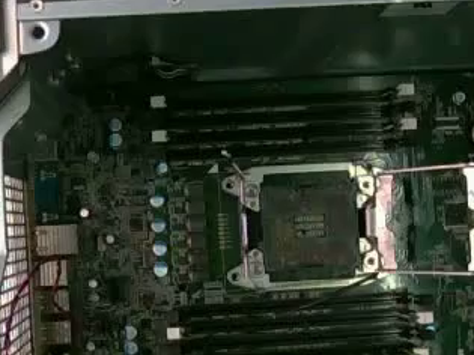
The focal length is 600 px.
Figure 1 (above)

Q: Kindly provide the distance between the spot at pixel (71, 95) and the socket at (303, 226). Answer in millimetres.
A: 159
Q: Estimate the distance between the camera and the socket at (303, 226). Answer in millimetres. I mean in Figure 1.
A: 368
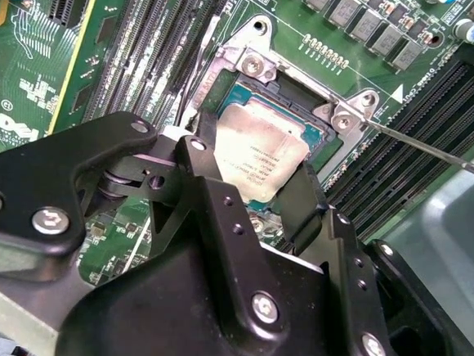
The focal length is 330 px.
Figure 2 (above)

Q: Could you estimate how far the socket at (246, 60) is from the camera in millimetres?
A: 129
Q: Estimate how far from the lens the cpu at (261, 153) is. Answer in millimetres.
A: 148
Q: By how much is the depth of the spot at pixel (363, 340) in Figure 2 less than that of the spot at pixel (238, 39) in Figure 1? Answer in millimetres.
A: 201
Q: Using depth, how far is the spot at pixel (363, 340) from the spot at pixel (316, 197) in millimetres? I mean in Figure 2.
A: 67
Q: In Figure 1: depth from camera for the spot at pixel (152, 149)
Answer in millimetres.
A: 360
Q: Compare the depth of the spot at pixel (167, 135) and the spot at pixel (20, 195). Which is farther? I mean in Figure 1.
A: spot at pixel (167, 135)
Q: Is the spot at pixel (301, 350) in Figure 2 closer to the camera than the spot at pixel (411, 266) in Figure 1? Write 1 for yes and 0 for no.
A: 1
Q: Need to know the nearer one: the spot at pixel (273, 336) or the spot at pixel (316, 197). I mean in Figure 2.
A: spot at pixel (273, 336)
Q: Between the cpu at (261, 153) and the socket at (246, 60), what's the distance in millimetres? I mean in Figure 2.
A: 41
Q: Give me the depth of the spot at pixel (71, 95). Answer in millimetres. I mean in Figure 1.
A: 343
